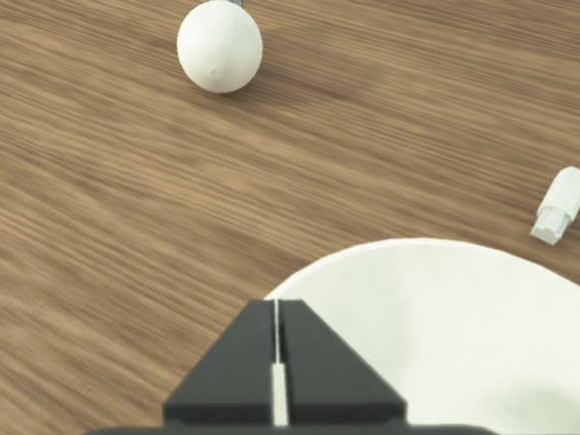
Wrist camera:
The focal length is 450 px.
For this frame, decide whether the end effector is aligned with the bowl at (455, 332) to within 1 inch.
no

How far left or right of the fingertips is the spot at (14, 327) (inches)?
4.6 inches to the left

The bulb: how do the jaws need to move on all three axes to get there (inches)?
1.2 inches to the left / 4.2 inches up / 5.3 inches forward

